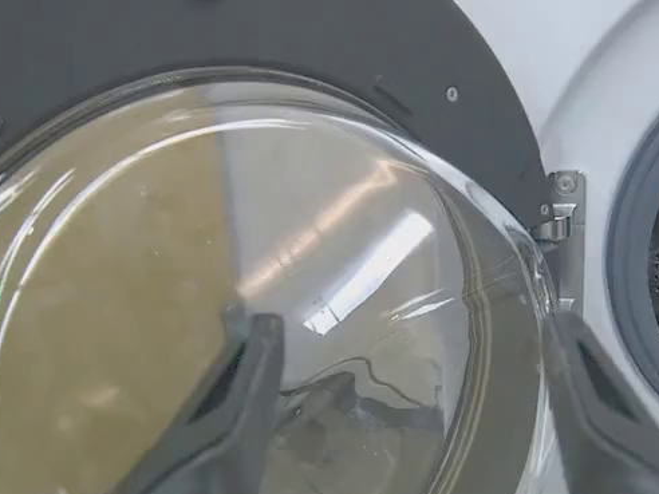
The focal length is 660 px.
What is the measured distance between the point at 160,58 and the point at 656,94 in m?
0.325

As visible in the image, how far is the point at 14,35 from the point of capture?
0.816 ft

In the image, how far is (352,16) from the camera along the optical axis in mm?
312

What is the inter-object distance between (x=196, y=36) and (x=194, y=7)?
0.011 meters

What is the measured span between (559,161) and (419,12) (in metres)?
0.185

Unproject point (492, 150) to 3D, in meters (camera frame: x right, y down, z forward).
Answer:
(0.094, -0.056, 0.378)

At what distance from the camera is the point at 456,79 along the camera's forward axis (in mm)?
353

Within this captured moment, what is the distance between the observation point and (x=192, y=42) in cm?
27.7

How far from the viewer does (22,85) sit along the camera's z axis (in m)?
0.251

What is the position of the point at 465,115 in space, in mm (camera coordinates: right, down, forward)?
(74, -72, 362)

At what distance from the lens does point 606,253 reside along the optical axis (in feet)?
1.523

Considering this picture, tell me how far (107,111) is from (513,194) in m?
0.237

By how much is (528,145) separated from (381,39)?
126mm

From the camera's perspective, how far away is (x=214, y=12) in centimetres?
27.9

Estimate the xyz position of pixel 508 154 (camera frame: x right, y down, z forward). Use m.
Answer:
(0.106, -0.055, 0.387)

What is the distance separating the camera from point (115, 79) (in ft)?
0.868

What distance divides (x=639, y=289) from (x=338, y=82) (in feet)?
0.948

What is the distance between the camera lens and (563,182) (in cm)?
46.1
